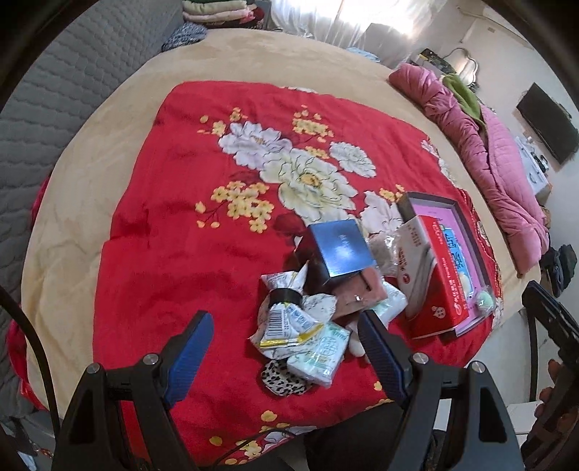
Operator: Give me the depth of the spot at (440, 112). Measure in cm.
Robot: 73.0 cm.
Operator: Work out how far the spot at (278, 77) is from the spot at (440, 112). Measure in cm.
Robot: 80.3 cm.
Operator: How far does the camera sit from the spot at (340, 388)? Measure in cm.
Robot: 23.9 cm.
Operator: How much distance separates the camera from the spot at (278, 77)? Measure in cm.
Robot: 56.4 cm.
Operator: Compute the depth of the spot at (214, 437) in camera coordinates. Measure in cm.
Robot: 18.7 cm.
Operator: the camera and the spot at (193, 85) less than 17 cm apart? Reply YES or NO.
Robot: NO.
